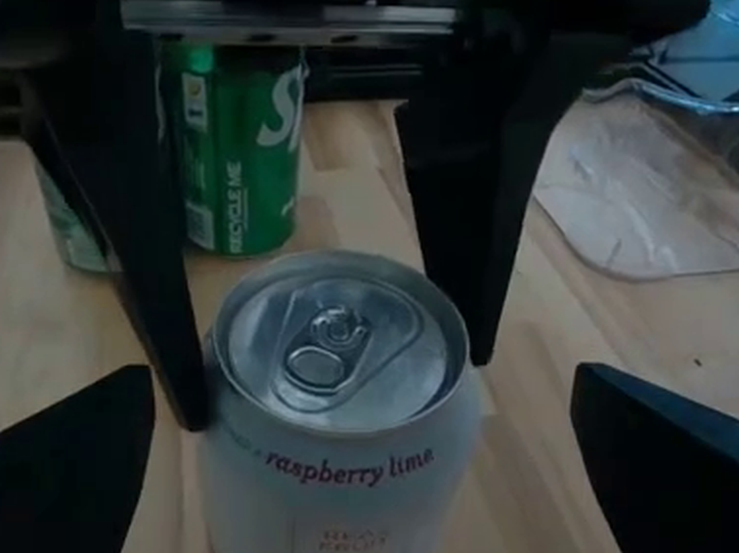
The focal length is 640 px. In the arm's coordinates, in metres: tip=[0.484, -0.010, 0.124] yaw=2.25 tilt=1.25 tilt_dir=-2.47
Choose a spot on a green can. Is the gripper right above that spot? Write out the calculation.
Green can: at (241, 83)
Going straight down, the gripper lands at: (345, 435)
Error right in the image ≈ -0.031 m
Error up in the image ≈ 0.191 m
Image right, in the arm's axes = (cos(yaw), sin(yaw)) = (cos(2.25), sin(2.25)) = (-0.628, 0.778)
Image up, in the arm's axes = (-sin(yaw), cos(yaw)) = (-0.778, -0.628)
Move = error right × image right + error up × image up = -0.031 × (-0.628, 0.778) + 0.191 × (-0.778, -0.628) = (-0.129, -0.144) m
Target = tip + move = (0.484, -0.010) + (-0.129, -0.144) = (0.355, -0.154) m
Length of the move = √((-0.129)² + (-0.144)²) = 0.193 m
Lined up (within 0.02 m)? 0.193 ≥ 0.02, so no
